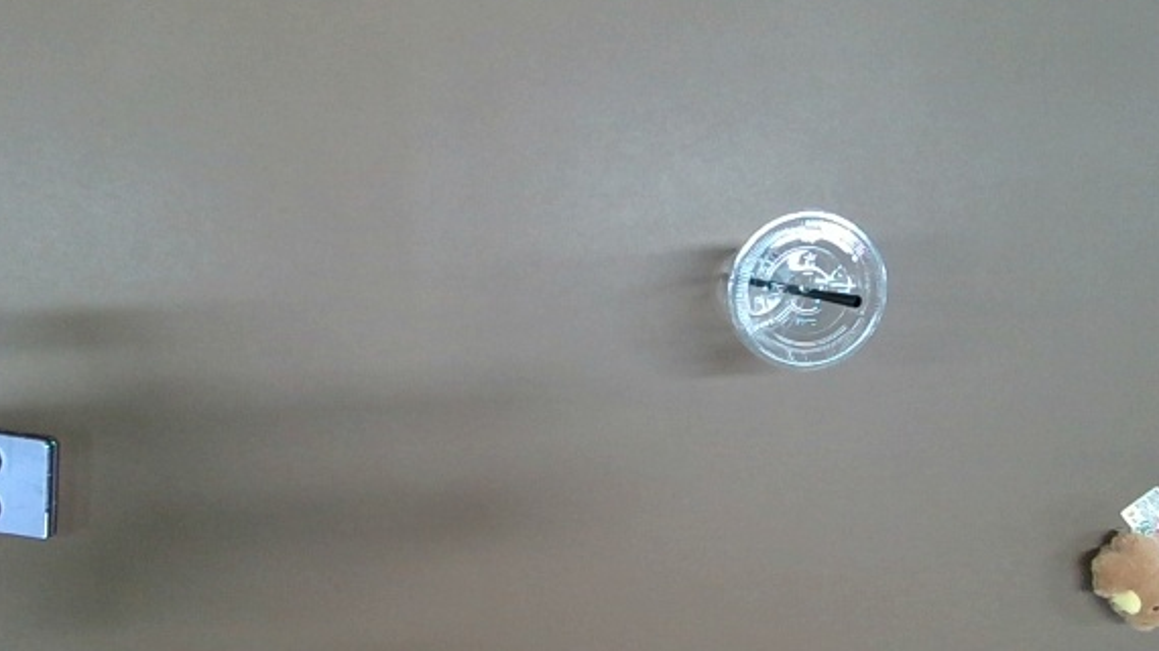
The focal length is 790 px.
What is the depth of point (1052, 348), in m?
0.63
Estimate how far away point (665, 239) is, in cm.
62.2
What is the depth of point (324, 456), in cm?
65.7
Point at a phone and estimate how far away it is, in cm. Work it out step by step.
Pixel: (7, 472)
Endpoints: (5, 535), (9, 431)
Size in the image = sqrt((9 - 5)^2 + (535 - 431)^2) = 104 px
True size ≈ 9.0 cm
Depth = focal length * true size / size in the image = 790 * 9.0 / 104 = 68.4 cm
